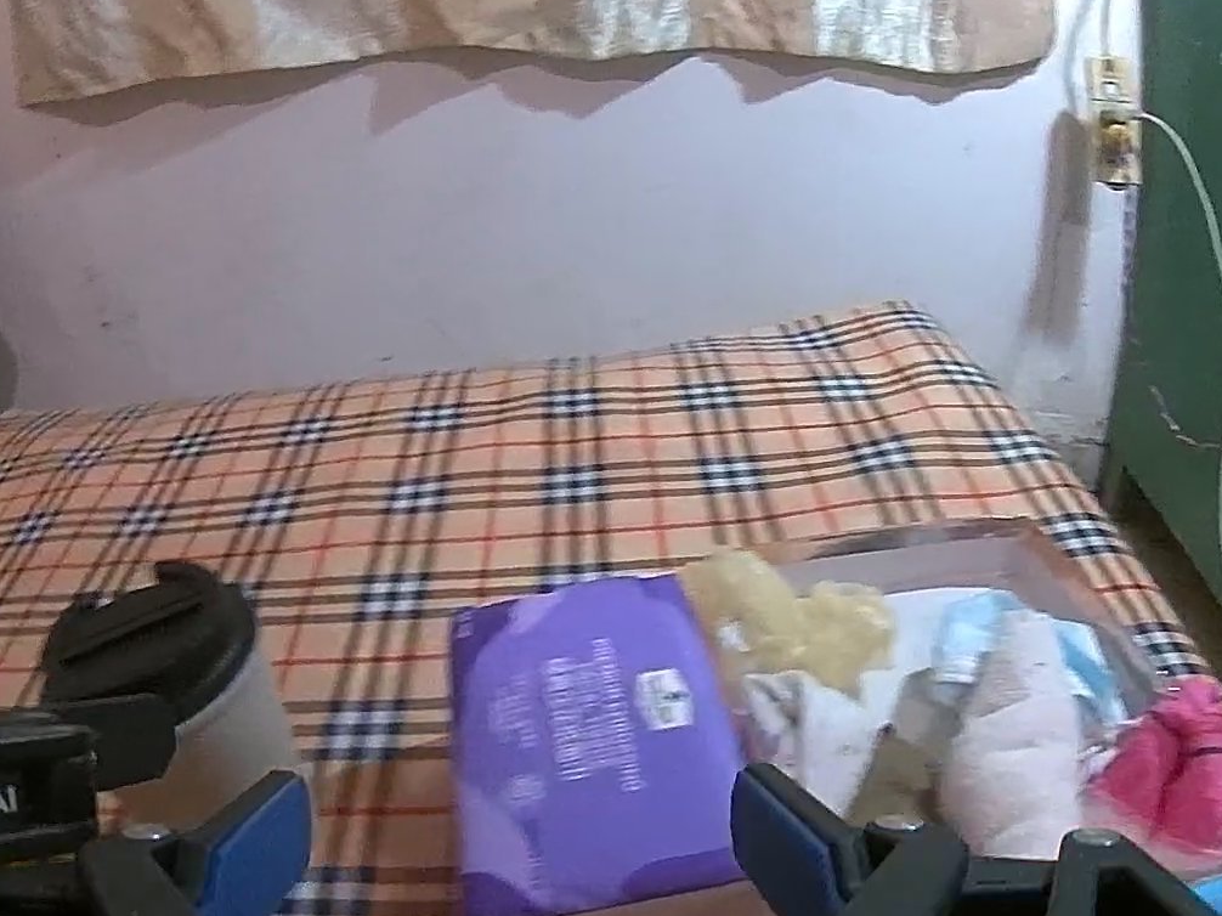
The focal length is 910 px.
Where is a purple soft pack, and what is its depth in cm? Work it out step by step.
Pixel: (599, 758)
Opposite edges: (454, 769), (733, 723)
Size in the image = sqrt((733 - 454)**2 + (769 - 723)**2) = 283 px
Actual size ~ 9.3 cm
Distance = focal length * actual size / size in the image = 910 * 9.3 / 283 = 29.9 cm
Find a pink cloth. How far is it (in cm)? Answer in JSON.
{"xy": [1166, 786], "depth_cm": 26.3}
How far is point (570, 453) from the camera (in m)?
0.579
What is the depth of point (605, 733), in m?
0.292
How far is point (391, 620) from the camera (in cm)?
47.3
